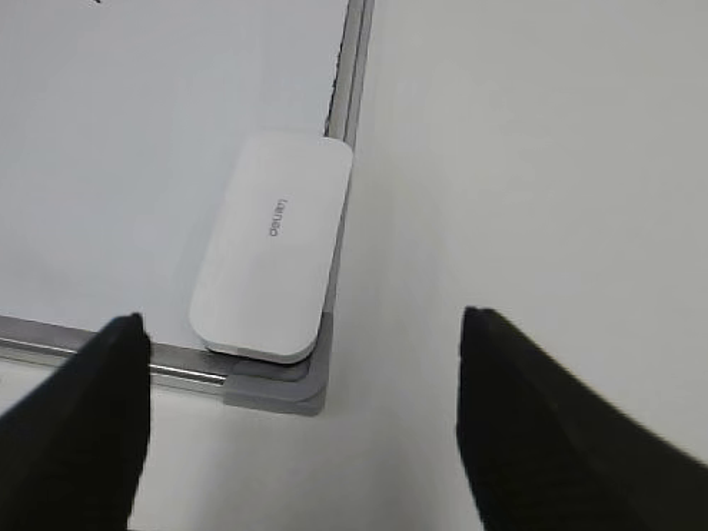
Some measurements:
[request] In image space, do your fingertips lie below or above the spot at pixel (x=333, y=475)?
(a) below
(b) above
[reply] b
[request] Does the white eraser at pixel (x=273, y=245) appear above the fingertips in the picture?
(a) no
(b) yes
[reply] b
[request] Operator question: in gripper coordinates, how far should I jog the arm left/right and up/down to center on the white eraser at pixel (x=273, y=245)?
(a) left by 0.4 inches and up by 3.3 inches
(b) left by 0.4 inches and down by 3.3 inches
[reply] b
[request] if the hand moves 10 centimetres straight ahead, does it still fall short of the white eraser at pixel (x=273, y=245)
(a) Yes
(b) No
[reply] a
